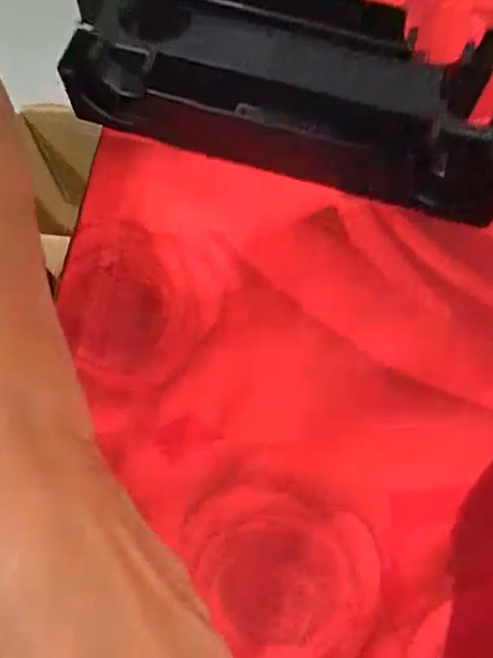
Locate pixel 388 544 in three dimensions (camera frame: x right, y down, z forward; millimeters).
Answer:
(52, 79, 201)

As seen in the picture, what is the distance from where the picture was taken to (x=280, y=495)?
207 millimetres

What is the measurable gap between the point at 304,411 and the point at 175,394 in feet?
0.169

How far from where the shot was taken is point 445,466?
213 millimetres

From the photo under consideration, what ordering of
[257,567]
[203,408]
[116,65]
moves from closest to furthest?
[257,567] → [203,408] → [116,65]

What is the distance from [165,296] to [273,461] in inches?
3.27

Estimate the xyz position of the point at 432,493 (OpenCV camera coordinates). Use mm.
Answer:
(70, 62, 209)

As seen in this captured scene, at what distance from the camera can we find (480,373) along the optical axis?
0.225m

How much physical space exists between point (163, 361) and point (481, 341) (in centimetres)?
12.9

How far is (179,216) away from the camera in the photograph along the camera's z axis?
25.3 centimetres

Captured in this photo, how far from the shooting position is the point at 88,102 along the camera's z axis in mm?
260

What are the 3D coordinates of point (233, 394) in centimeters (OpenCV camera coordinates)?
(-0.5, 2.6, 22.0)

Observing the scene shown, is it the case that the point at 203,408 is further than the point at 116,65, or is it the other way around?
the point at 116,65

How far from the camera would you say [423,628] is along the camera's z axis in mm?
188

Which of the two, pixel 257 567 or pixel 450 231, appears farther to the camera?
pixel 450 231

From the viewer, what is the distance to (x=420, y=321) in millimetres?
232

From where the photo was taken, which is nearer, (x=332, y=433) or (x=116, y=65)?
(x=332, y=433)

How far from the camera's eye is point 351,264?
24.3 centimetres

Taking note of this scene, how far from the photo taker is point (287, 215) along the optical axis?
9.95 inches

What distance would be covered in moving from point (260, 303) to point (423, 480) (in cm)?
9.4

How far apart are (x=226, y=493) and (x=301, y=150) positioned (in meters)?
0.160

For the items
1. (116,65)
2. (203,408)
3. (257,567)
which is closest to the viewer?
(257,567)

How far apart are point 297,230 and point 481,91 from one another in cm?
10.5
